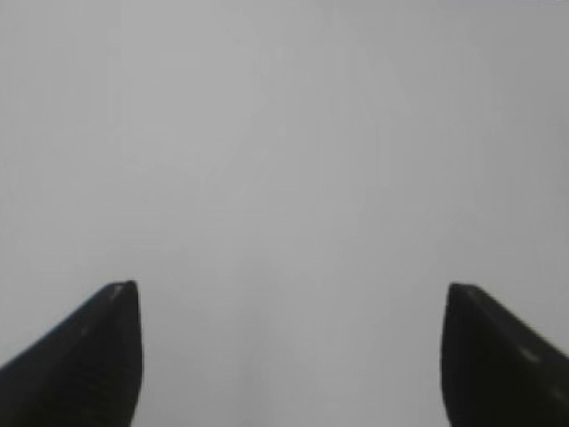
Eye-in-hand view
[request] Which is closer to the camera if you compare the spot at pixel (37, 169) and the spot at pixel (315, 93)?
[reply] spot at pixel (37, 169)
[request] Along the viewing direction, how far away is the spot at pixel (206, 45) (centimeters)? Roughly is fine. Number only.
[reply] 64
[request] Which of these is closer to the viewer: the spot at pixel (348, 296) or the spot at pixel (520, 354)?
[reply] spot at pixel (520, 354)
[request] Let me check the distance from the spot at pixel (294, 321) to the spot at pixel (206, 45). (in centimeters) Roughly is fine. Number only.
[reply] 35
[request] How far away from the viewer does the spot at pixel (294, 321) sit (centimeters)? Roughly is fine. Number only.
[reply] 42
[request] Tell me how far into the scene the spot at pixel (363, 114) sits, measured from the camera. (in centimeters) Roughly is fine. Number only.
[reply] 57
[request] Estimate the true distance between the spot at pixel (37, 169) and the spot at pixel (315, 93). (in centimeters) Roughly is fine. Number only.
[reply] 26
